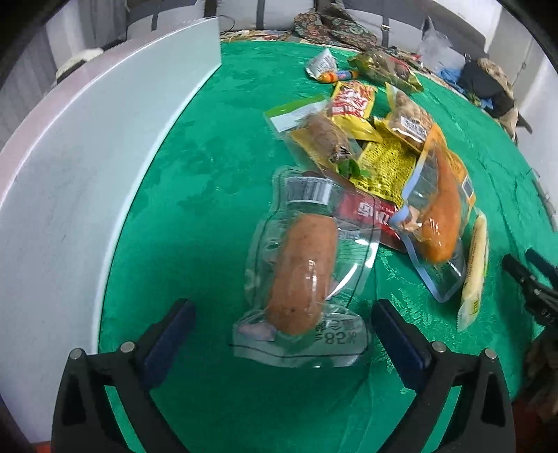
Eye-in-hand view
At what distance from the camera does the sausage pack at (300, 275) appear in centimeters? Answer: Around 9.8 cm
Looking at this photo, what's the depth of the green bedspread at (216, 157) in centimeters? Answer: Around 16.1 cm
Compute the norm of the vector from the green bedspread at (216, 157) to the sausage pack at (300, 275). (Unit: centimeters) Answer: Around 12.2 cm
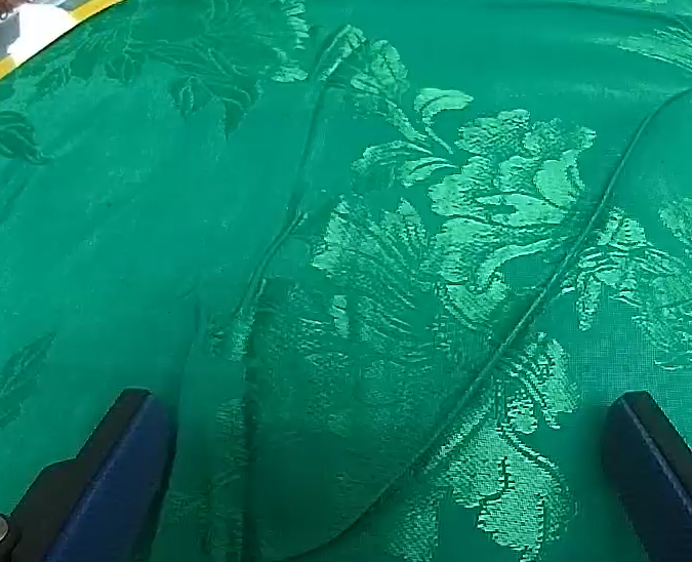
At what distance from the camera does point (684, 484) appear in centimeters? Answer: Around 8.0 cm
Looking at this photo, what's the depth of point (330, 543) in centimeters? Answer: Around 10.6 cm
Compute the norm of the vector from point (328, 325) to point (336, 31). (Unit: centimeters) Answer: Around 10.3 cm
